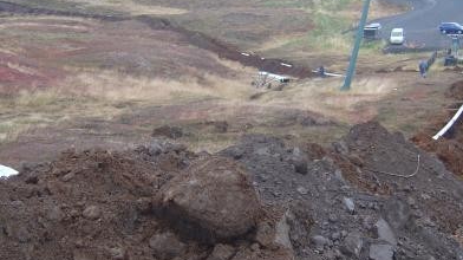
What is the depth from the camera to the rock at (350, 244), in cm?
790.2
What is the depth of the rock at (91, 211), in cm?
669.9
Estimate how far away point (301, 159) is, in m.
9.469
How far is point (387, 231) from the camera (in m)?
8.555
